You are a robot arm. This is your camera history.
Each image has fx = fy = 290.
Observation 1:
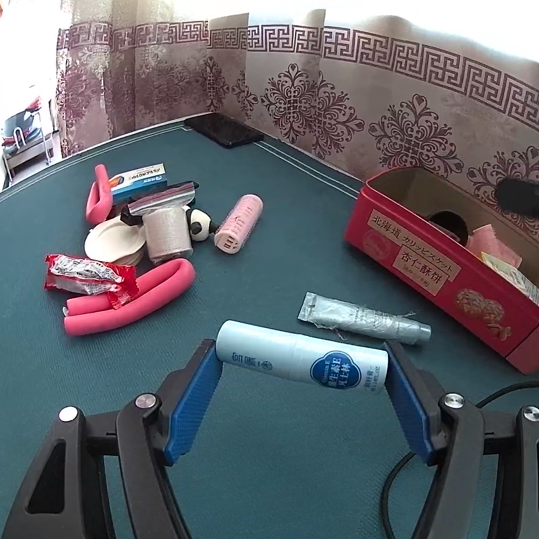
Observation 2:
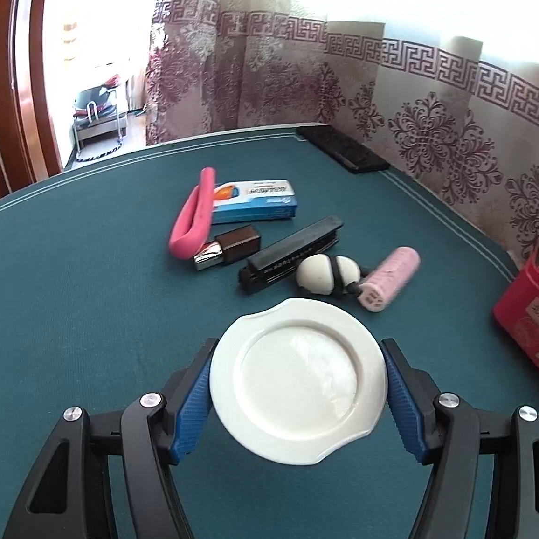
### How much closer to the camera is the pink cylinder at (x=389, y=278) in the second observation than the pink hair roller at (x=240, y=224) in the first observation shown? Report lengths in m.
0.042 m.

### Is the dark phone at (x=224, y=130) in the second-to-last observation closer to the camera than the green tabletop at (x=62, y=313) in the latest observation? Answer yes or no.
No.

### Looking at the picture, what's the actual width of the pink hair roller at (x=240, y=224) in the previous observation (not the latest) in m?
Roughly 0.027 m.

